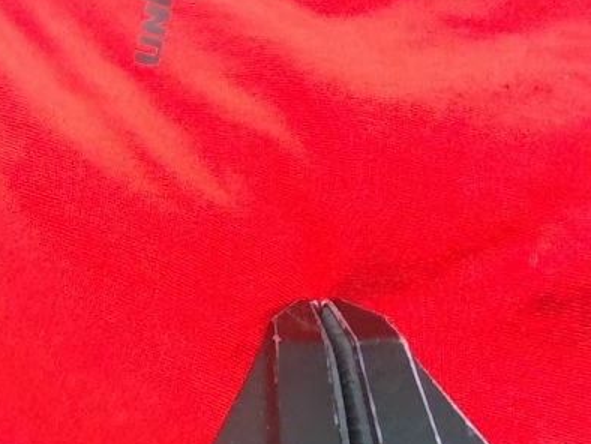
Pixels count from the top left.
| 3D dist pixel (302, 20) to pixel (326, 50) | 1.0 cm. |
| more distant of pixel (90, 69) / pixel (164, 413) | Pixel (90, 69). |
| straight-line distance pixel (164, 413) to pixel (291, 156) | 4.8 cm. |
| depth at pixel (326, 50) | 11.1 cm. |
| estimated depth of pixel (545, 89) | 10.2 cm. |
